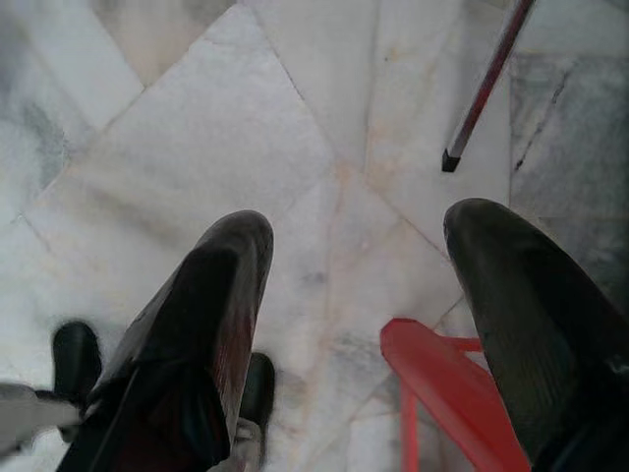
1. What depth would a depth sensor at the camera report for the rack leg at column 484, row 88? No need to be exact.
21 inches
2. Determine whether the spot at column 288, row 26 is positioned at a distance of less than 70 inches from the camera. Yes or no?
yes
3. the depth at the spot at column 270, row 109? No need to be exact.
26 inches
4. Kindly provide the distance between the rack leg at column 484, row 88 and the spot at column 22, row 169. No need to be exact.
29 inches
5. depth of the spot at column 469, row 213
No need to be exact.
4 inches
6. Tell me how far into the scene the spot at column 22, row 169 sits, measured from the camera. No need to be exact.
26 inches
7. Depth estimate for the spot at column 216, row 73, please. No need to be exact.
26 inches
